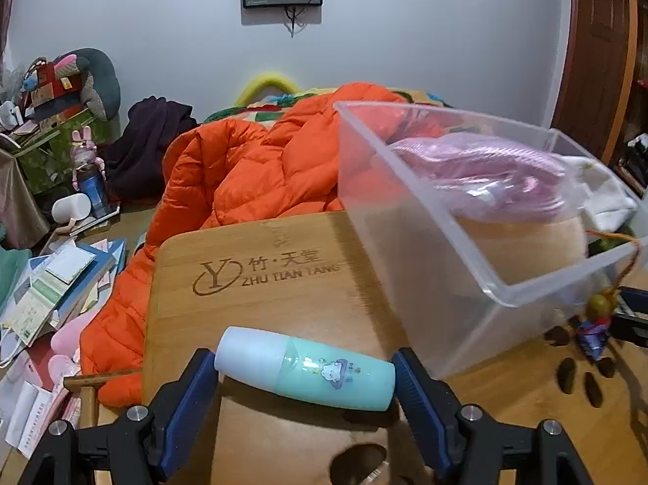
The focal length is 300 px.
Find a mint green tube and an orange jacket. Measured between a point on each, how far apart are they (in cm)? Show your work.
Mint green tube: at (287, 366), depth ≈ 10.5 cm
Orange jacket: at (285, 170), depth ≈ 26.8 cm
Offset in the image plane ≈ 13.1 cm
Depth offset = 26.8 - 10.5 = 16.3 cm
Straight-line distance = sqrt(offset in the image plane^2 + depth offset^2) = sqrt(13.1^2 + 16.3^2) = 20.9 cm
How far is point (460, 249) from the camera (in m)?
0.081
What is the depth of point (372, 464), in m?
0.105
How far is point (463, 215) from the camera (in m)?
0.095
